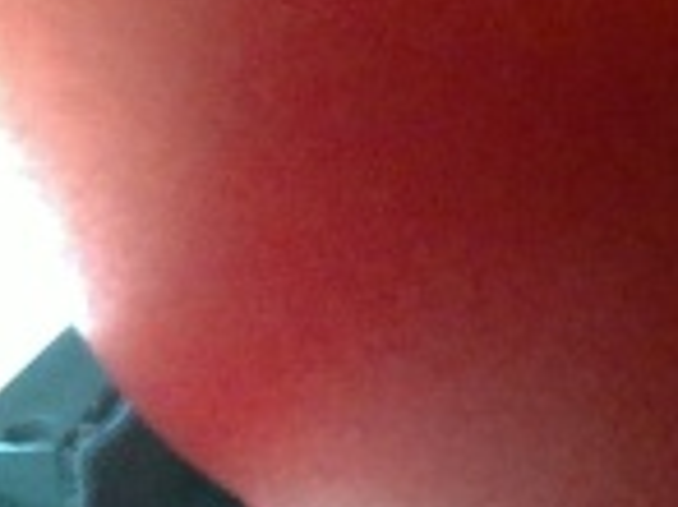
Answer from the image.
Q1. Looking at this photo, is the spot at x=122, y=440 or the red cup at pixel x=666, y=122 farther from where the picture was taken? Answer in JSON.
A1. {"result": "spot at x=122, y=440"}

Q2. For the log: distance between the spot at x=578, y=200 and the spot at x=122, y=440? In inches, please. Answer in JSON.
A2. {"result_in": 2}

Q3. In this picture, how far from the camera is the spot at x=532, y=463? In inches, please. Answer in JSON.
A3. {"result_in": 2}

